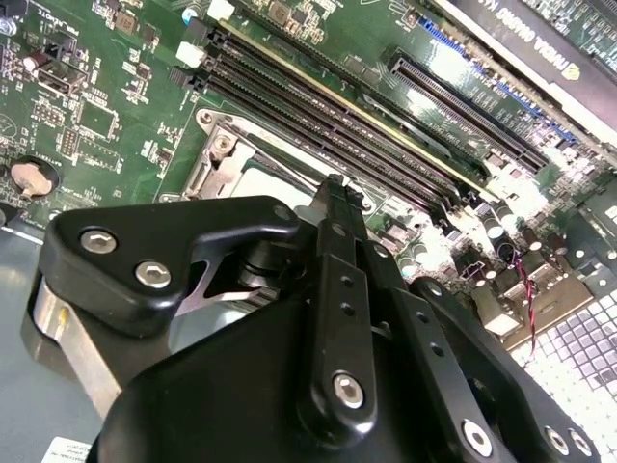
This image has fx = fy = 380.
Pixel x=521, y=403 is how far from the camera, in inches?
Depth: 3.2 inches.
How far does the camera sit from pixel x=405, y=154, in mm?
I'd estimate 184 millimeters.
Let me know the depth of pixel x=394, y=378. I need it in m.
Around 0.079 meters.
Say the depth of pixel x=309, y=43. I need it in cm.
About 15.9 centimeters.
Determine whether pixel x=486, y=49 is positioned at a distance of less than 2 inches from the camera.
no
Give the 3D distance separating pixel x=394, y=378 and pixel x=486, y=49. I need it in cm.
That's roughly 8.4 centimeters.
